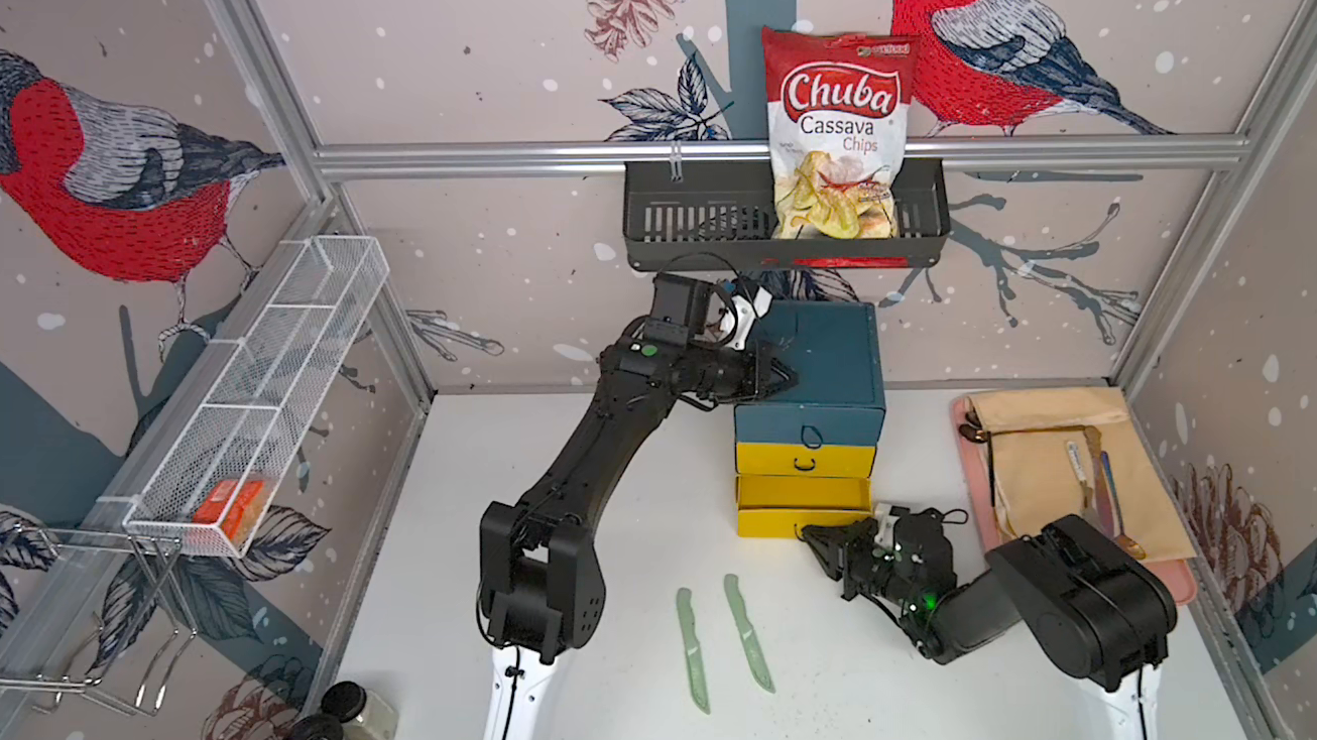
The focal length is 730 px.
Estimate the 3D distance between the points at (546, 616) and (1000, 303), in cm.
90.3
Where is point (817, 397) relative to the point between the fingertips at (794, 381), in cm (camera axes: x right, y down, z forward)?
2.7, 2.2, -2.0
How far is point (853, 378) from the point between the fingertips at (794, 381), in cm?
7.6
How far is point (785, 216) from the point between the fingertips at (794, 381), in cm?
20.3
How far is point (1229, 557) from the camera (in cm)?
102.1
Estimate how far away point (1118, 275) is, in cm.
116.0
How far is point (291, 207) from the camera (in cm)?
93.9
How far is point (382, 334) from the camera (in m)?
1.15
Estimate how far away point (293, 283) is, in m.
0.87
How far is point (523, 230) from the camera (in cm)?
106.9
